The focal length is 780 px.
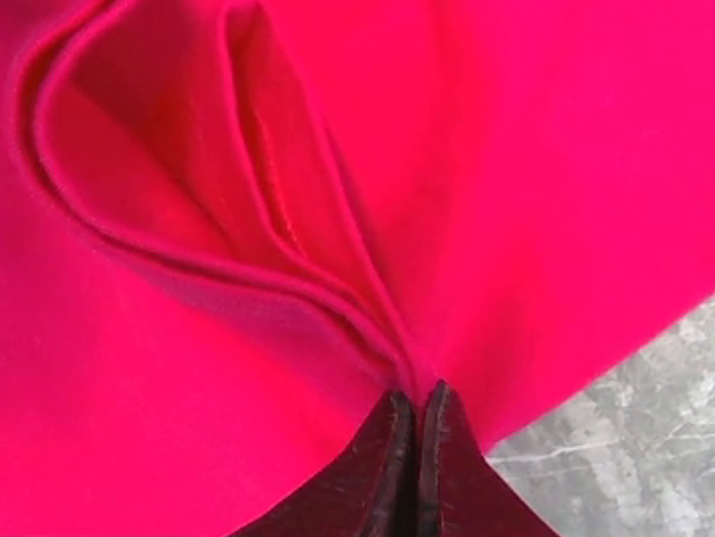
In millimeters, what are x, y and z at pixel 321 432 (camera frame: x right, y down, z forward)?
(-9, 43, 206)

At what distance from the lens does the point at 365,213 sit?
0.646 feet

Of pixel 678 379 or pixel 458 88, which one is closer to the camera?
pixel 458 88

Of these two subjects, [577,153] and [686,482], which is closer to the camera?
[577,153]

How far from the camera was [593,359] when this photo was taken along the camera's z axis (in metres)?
0.205

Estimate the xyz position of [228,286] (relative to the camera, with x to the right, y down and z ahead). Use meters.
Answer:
(-0.031, 0.005, 0.195)

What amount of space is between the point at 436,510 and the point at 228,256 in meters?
0.124

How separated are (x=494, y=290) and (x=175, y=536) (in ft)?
0.359

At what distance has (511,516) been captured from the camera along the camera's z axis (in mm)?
83

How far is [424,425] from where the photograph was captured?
0.393 ft

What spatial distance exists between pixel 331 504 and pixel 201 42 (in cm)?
13.8

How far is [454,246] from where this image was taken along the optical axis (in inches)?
7.72

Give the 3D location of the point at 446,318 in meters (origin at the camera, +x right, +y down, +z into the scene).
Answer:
(0.023, 0.013, 0.197)

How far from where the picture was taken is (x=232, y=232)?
199mm

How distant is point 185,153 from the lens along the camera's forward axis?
200 millimetres

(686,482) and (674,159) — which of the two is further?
(686,482)

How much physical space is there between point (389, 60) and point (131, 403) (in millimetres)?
110

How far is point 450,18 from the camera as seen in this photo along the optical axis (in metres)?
0.191

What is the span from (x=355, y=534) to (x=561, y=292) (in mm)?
135

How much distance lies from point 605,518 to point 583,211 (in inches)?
3.71

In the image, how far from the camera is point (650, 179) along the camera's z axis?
0.197 meters
